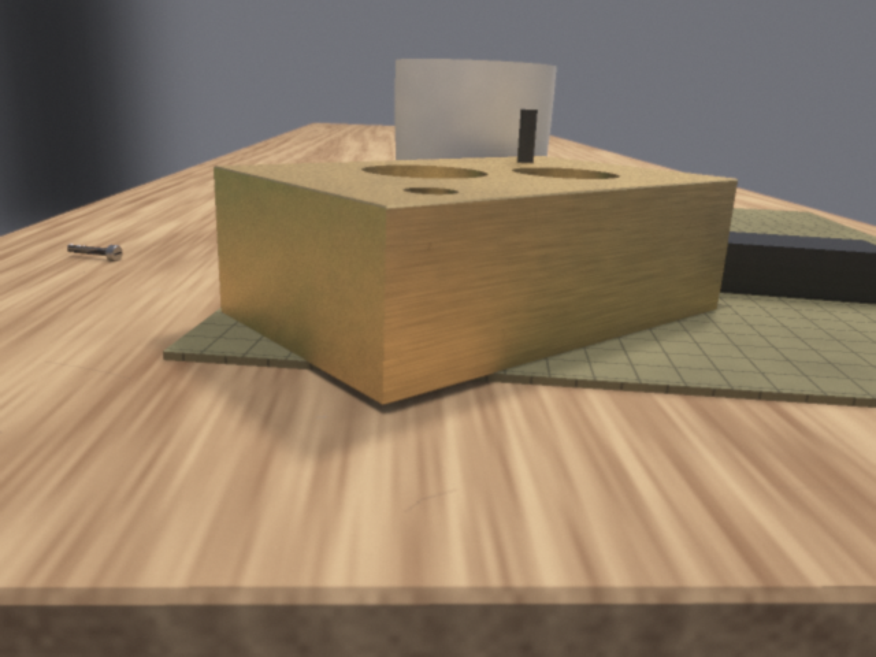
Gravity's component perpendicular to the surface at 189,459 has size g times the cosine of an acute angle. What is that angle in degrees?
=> roughly 0 degrees
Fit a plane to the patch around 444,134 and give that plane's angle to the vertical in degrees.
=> roughly 2 degrees
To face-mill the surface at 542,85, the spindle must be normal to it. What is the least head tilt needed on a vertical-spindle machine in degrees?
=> roughly 89 degrees
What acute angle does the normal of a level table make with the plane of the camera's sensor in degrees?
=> roughly 18 degrees
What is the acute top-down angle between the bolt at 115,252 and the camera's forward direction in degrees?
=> roughly 76 degrees
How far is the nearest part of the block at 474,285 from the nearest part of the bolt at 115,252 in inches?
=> roughly 4.2 inches
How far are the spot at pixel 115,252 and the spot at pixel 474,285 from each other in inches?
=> roughly 8.4 inches
